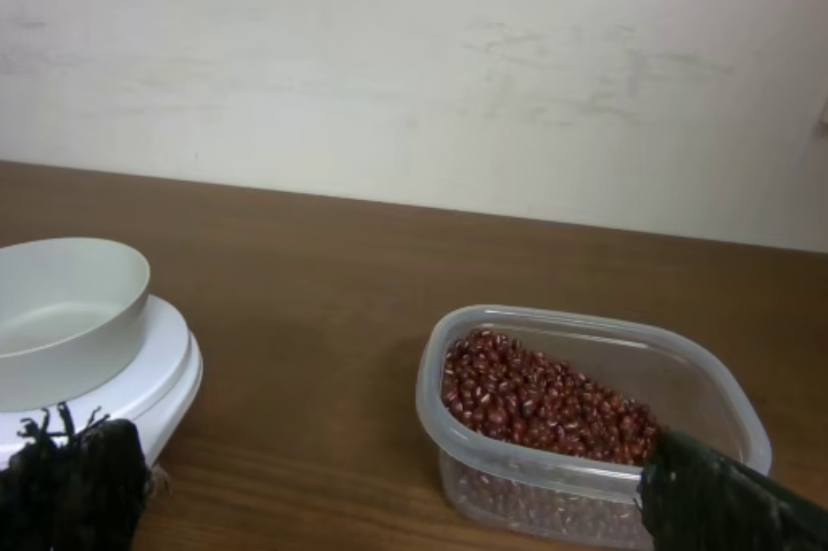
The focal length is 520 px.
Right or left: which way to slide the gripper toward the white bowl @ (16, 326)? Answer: Left.
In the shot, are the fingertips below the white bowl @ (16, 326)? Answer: Yes.
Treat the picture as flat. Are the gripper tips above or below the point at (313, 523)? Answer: Above.
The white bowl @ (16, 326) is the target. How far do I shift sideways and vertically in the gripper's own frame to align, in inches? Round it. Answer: Left 9 inches, down 4 inches.
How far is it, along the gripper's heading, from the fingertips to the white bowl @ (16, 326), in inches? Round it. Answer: Roughly 8 inches.
